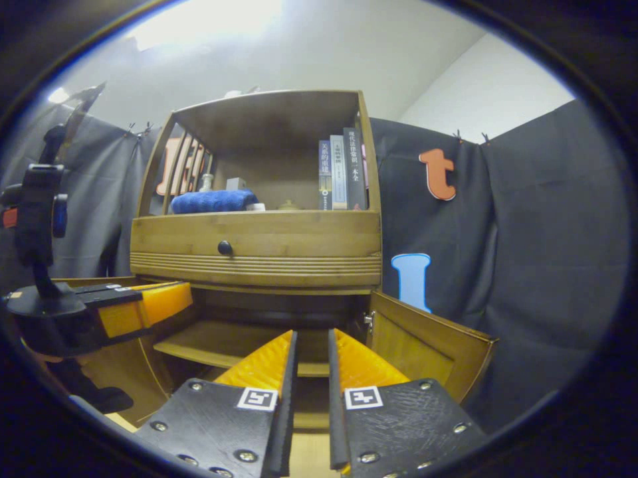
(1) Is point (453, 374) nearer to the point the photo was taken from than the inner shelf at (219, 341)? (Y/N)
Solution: Y
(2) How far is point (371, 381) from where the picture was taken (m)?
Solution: Roughly 0.07m
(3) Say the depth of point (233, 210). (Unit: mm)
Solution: Roughly 376mm
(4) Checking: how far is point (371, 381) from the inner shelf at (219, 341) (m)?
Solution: Roughly 0.50m
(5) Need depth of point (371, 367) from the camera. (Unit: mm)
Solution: Roughly 87mm
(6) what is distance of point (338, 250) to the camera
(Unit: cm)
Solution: Roughly 34cm
